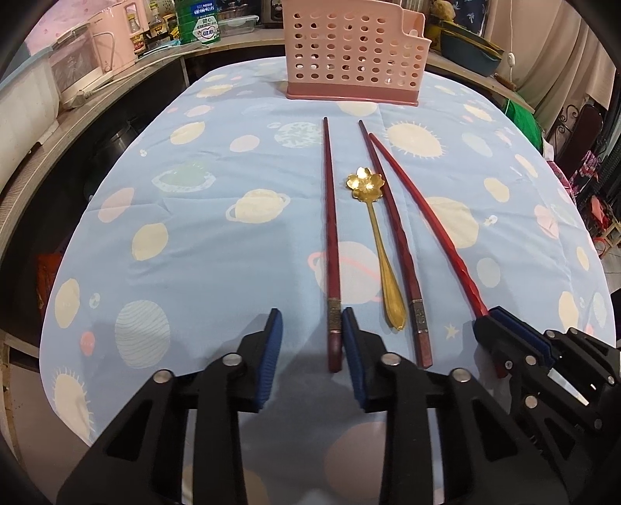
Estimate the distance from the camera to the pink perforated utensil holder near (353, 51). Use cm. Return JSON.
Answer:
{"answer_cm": 20}
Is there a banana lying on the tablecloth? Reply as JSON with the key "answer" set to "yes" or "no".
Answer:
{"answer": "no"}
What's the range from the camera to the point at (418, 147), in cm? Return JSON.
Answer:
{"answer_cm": 21}
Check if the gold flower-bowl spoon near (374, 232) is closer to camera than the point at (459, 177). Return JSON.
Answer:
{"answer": true}
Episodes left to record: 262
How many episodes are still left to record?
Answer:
There are 262 episodes left to record.
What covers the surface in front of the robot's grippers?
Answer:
A light blue planet-patterned cloth
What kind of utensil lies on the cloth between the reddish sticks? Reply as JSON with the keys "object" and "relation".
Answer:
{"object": "gold spoon", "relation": "between the reddish sticks"}
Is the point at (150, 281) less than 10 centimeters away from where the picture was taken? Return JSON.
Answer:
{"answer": false}
